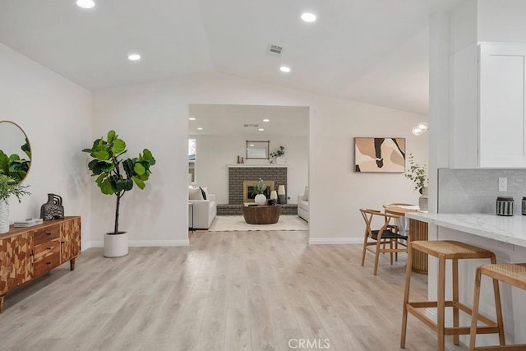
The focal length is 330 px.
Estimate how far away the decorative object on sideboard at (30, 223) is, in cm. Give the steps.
Opposite edges: (13, 225), (43, 220)
Physical span ~ 30.3 cm
Span in pixels = sqrt((43 - 13)**2 + (225 - 220)**2) = 30 px
Distance = focal length * physical span / span in pixels = 330 * 30.3 / 30 = 333.3 cm
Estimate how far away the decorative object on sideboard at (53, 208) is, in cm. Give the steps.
Opposite edges: (50, 193), (50, 220)
Physical span ~ 31.0 cm
Span in pixels = 220 - 193 = 27 px
Distance = focal length * physical span / span in pixels = 330 * 31.0 / 27 = 378.9 cm
